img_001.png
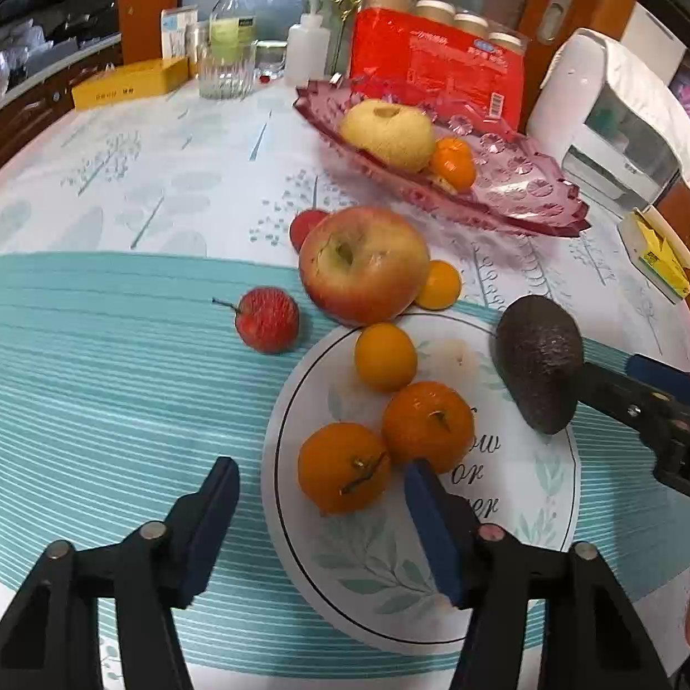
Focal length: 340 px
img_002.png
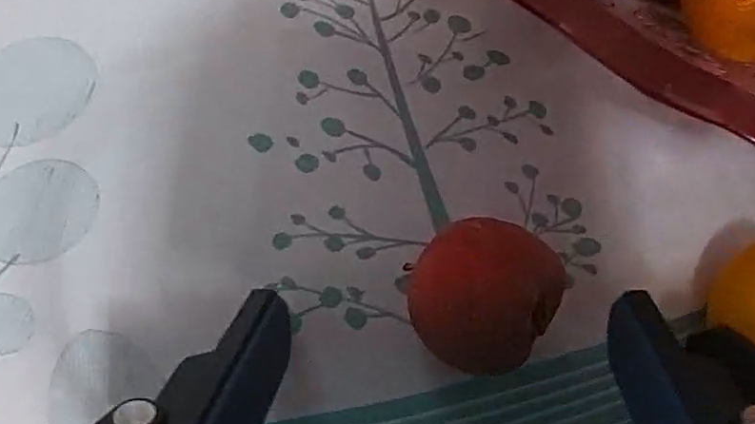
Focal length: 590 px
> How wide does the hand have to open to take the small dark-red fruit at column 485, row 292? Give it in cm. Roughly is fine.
~3 cm
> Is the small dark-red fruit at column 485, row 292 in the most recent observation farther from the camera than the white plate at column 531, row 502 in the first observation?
no
